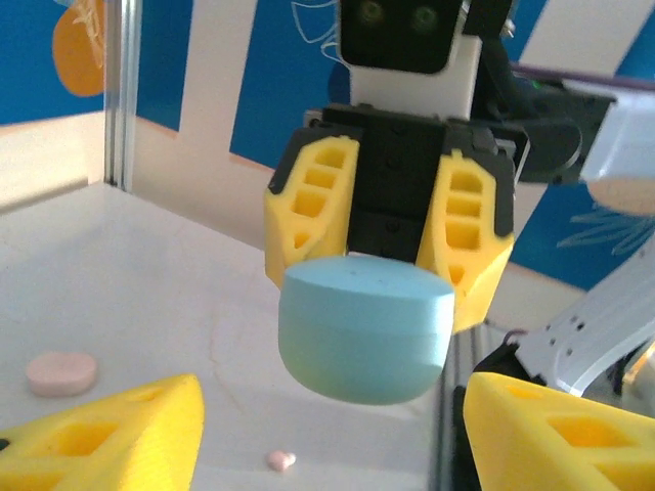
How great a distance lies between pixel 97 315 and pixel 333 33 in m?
0.54

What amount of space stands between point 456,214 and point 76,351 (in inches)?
18.63

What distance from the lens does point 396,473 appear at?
17.10 inches

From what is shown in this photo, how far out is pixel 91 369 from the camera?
415 mm

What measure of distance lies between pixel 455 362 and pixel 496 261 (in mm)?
554

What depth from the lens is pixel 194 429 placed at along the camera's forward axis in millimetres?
87

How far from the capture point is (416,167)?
0.17 meters

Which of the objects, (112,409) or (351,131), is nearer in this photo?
(112,409)

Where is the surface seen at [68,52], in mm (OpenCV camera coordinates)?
(-423, -309, 646)

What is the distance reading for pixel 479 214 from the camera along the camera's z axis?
129 millimetres

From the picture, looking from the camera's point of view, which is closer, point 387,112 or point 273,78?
point 387,112

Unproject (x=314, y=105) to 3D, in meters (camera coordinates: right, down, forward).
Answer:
(-0.024, -0.235, 0.687)

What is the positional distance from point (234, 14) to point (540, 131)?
1.999ft

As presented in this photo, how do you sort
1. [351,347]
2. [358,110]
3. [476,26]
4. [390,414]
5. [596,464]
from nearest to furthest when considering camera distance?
[596,464] → [351,347] → [476,26] → [358,110] → [390,414]

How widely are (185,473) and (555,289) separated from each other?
2.444ft

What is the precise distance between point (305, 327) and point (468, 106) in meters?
0.13

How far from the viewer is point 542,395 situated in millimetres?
78

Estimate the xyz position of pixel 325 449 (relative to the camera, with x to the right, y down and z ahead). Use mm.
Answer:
(-3, 224, 434)

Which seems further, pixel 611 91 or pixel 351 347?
pixel 611 91

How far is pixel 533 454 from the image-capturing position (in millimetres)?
64

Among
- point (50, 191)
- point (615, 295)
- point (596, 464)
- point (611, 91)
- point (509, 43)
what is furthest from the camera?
point (50, 191)

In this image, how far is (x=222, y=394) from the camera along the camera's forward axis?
457 millimetres

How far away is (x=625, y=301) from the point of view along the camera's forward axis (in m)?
0.36
